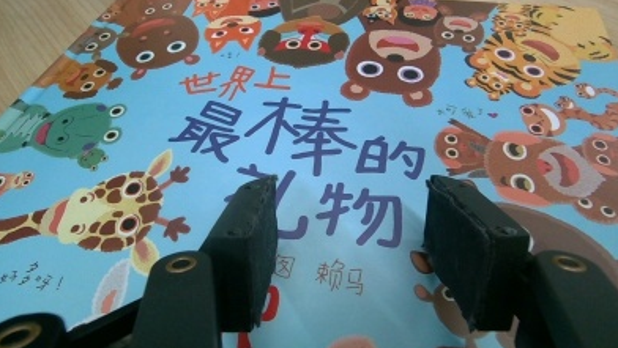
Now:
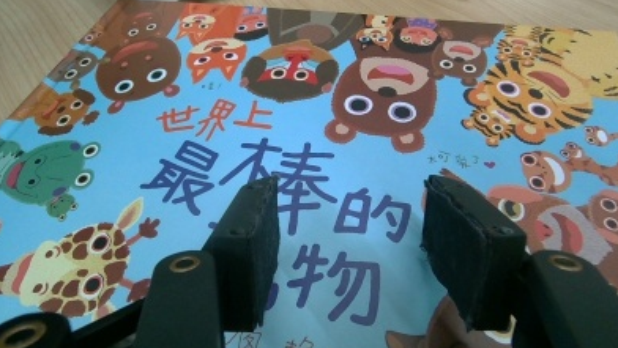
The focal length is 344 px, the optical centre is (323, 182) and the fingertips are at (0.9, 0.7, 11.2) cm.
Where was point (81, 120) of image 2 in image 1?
[105, 86]
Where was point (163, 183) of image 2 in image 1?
[190, 137]
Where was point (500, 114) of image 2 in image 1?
[499, 74]
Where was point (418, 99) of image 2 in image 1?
[424, 64]
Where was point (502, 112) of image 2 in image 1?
[500, 73]
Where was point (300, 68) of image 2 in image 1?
[313, 39]
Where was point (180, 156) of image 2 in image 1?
[205, 114]
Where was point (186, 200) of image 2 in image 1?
[214, 150]
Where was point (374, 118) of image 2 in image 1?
[385, 80]
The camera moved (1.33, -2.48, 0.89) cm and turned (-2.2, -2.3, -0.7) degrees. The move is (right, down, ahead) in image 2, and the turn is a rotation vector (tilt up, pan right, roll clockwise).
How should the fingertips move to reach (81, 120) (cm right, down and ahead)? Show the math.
In image 1: (105, 86)
Lens distortion: small
Corrected for the turn = (105, 86) rotated by (2.2, 2.3, 0.7) degrees = (123, 72)
Parallax in y = 72 - 120 = -48 px
Pixels from centre = 72 - 182 = -110 px
Depth = (focal length * move down - pixels from centre * move ahead) / parallax = (344 * (-2.48) - (-110) * 0.89) / (-48) = (-853.12 - (-97.9)) / (-48) = -755.22 / (-48) = 15.7 cm
Right of the camera ~ -11.2 cm
Down from the camera ~ -2.9 cm
Offset = (right, down, depth) - fingertips = (-11.2, -2.9, 15.7) - (0.9, 0.7, 11.2) = (-12.1, -3.6, 4.5) cm
Between the fingers? no
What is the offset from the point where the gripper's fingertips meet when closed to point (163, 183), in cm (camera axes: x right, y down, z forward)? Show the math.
In image 1: (190, 137)
Lens distortion: small
Corrected for the turn = (190, 137) rotated by (2.2, 2.3, 0.7) degrees = (206, 123)
Parallax in y = 123 - 183 = -60 px
Pixels from centre = 123 - 182 = -59 px
Depth = (focal length * move down - pixels from centre * move ahead) / parallax = (344 * (-2.48) - (-59) * 0.89) / (-60) = (-853.12 - (-52.51)) / (-60) = -800.61 / (-60) = 13.3 cm
Right of the camera = (x - centre x) * depth / focal length = (163 - 323) * 13.3 / 344 = -6.2 cm
Down from the camera = (y - centre y) * depth / focal length = (183 - 182) * 13.3 / 344 = 0.0 cm
Offset = (right, down, depth) - fingertips = (-6.2, 0.0, 13.3) - (0.9, 0.7, 11.2) = (-7.1, -0.7, 2.1) cm
Between the fingers? no
